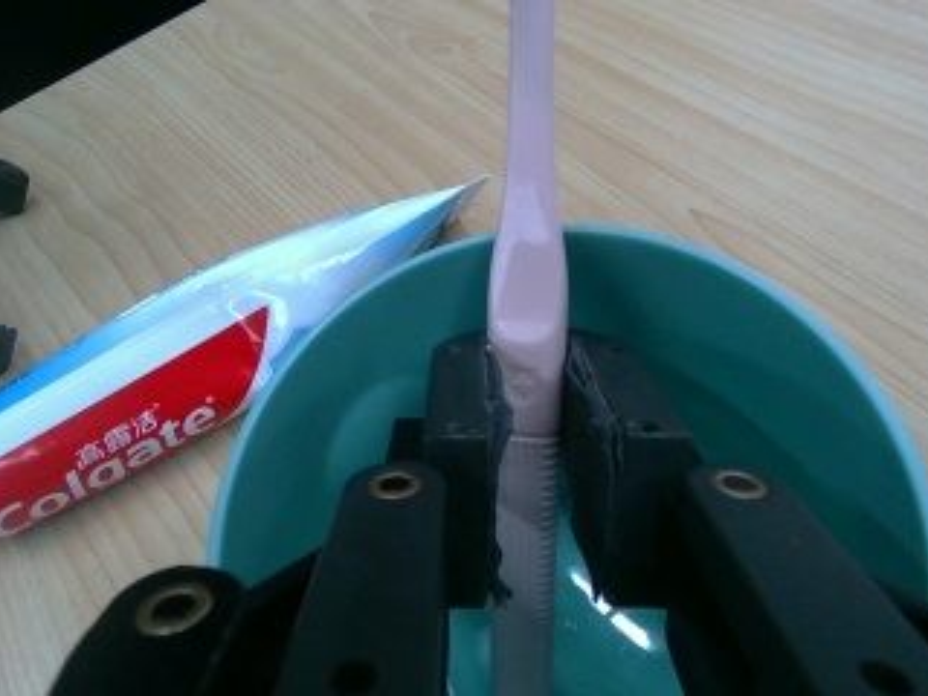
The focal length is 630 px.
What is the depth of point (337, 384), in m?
0.10
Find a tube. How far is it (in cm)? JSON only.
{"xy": [166, 369], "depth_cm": 18.6}
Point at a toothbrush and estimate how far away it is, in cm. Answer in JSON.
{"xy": [526, 323], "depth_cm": 9.1}
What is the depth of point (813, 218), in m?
0.22
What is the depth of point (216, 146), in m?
0.30
